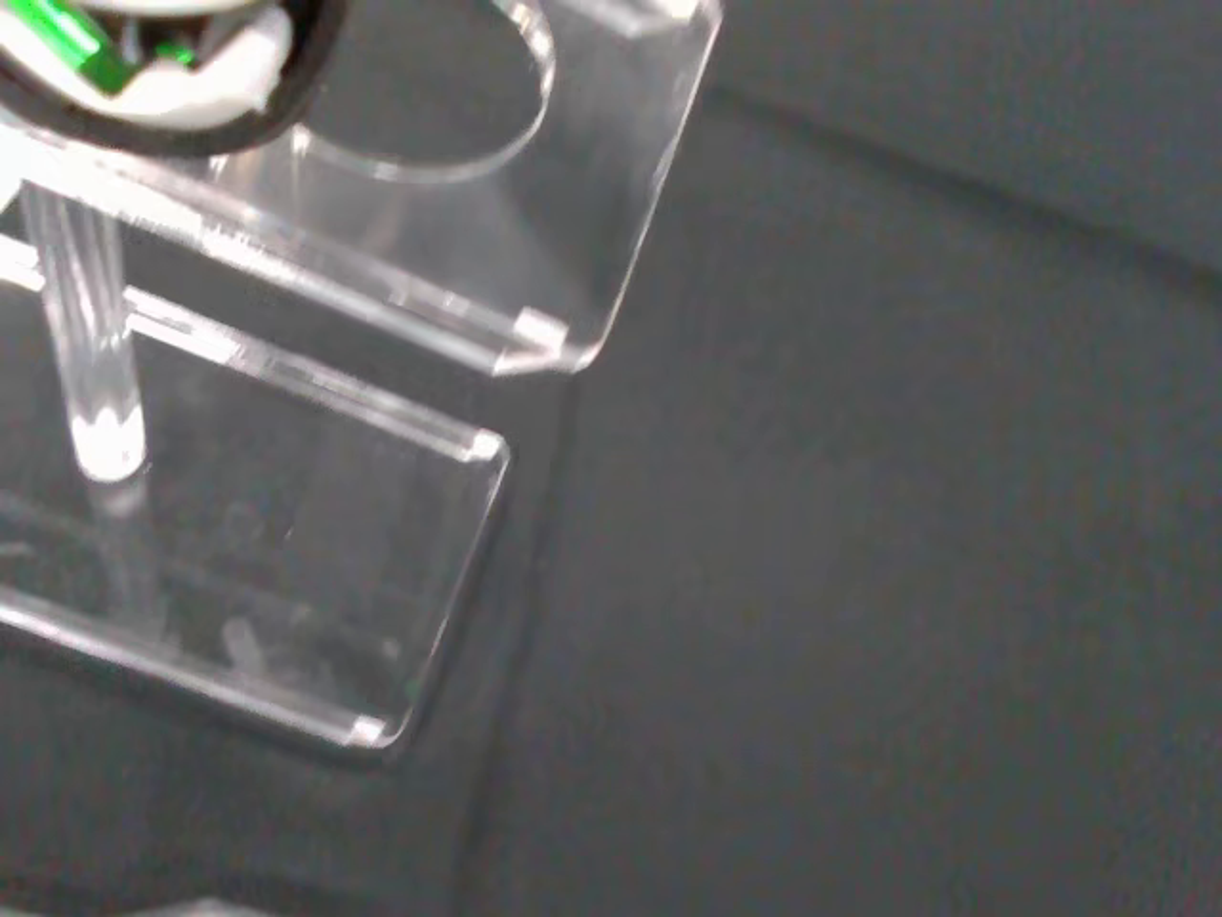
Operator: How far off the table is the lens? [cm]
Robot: The camera is at 31.6 centimetres.
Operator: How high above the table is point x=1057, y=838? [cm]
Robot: Its height is 0.0 centimetres.
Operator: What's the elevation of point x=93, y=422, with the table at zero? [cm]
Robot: It's 3.7 centimetres up.
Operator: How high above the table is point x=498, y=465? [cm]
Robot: It's 0.0 centimetres up.
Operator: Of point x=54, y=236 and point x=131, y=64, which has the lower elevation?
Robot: It's point x=54, y=236.
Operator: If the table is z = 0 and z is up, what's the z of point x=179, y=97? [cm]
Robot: It's 18.2 centimetres up.
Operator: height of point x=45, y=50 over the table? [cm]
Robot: It's 18.2 centimetres up.
